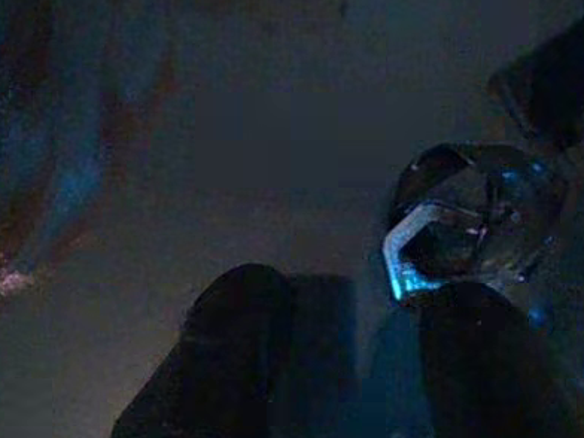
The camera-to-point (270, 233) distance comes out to 12.1 centimetres.
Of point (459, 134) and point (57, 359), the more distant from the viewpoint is point (459, 134).
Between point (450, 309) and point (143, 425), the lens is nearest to point (143, 425).
